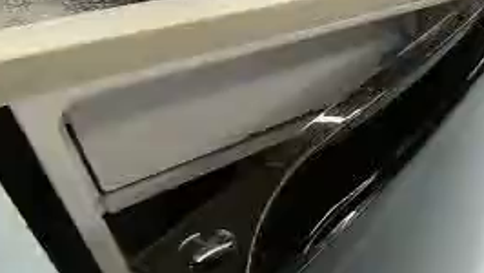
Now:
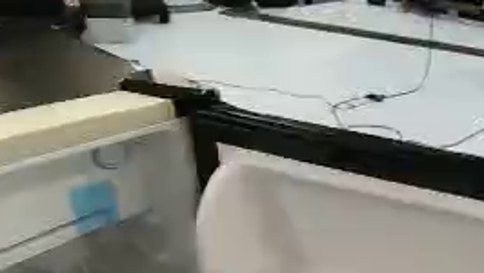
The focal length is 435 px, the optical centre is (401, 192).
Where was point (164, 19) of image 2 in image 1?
out of view
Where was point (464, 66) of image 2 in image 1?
out of view
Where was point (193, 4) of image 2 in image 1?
out of view
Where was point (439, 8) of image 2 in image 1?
out of view
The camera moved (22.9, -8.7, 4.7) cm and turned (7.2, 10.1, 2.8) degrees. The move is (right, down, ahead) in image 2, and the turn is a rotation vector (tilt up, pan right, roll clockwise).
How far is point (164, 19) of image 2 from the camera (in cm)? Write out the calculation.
Match in image 1: out of view, so can't triangulate
Depth ≈ 416.0 cm
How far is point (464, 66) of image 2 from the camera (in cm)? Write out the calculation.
Match in image 1: out of view, so can't triangulate
Depth ≈ 420.9 cm
